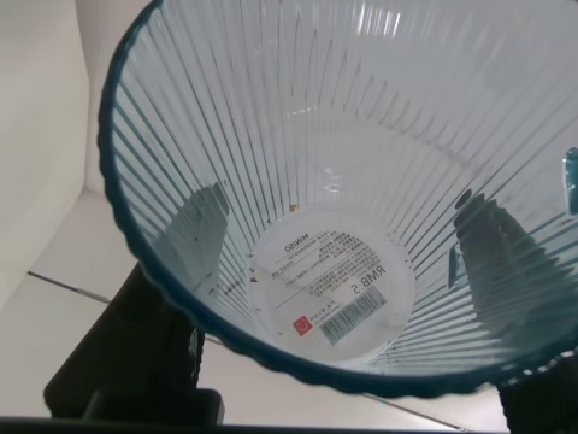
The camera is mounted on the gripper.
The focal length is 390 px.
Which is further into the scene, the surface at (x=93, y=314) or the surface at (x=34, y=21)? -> The surface at (x=93, y=314) is farther.
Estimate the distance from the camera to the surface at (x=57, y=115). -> I'd estimate 37.6 centimetres.
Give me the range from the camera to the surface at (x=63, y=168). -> It's 47.3 centimetres away.
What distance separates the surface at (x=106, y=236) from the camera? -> The depth is 59.9 centimetres.
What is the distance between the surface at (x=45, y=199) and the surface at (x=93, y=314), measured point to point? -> Roughly 17.7 centimetres in a straight line.
